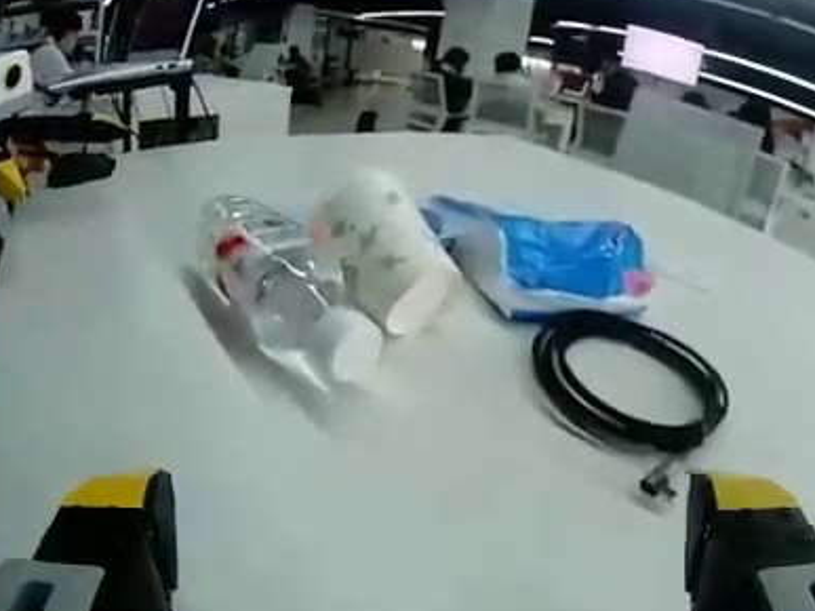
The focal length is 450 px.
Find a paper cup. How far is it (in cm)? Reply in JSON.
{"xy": [403, 277], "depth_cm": 23.8}
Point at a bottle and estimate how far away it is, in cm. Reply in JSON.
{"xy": [262, 262], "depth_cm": 22.8}
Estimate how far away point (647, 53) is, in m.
2.885
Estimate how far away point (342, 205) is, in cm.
26.4
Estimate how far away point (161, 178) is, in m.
0.505
